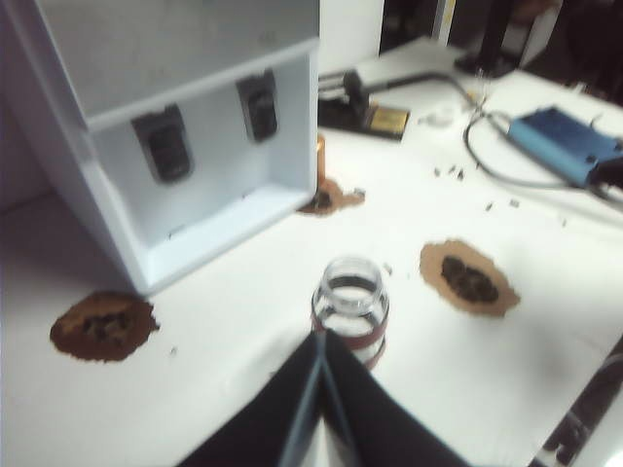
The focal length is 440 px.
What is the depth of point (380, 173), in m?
0.627
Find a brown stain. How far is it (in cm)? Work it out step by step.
Pixel: (433, 253)
Edge pixels: (424, 247), (507, 309)
Apparent size = sqrt((507 - 424)**2 + (309 - 247)**2) = 104 px
Physical size ~ 11.3 cm
Distance from the camera = focal length * physical size / apparent size = 440 * 11.3 / 104 = 47.8 cm
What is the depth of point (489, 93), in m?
0.790
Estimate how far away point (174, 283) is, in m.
0.488
